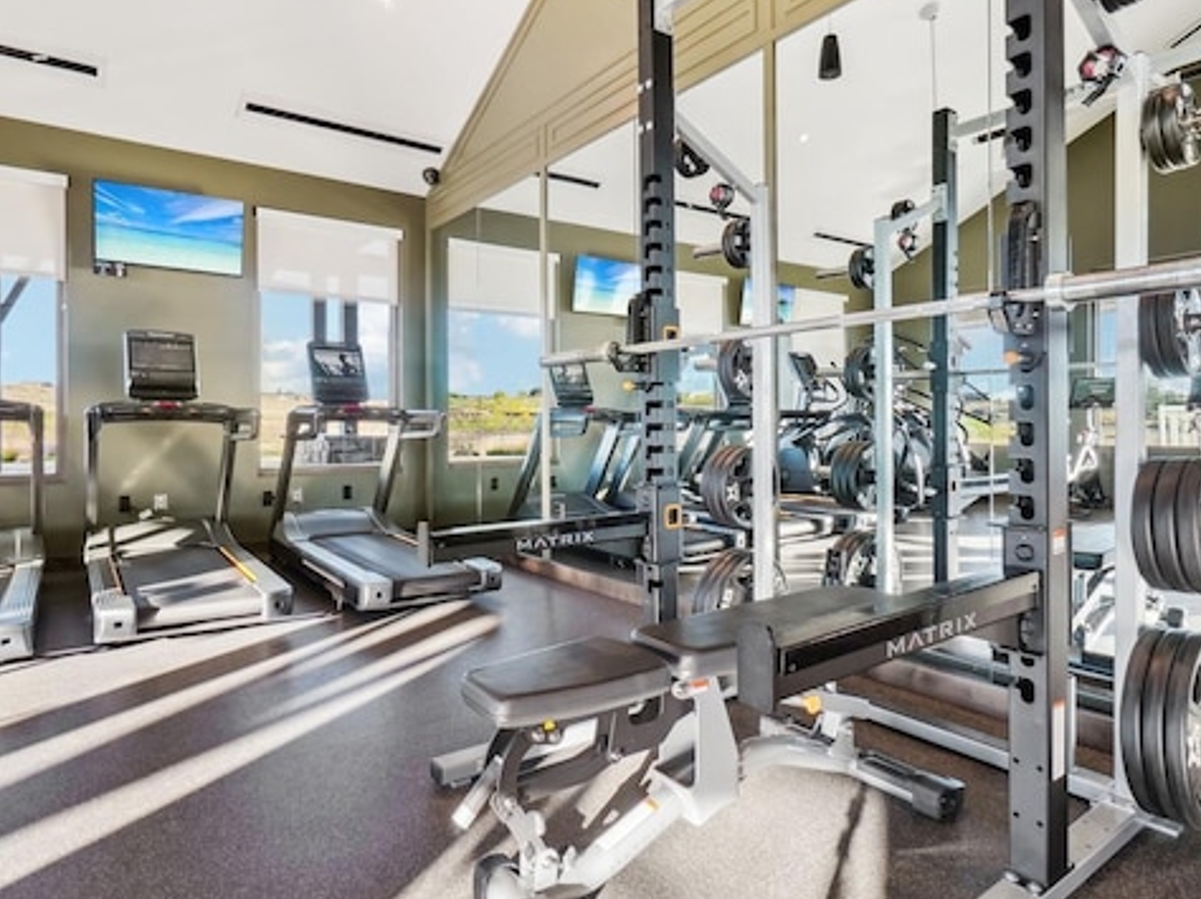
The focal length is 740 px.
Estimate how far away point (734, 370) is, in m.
3.086
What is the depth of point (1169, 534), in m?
1.799
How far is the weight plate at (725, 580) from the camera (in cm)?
269.1
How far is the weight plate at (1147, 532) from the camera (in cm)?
183.9
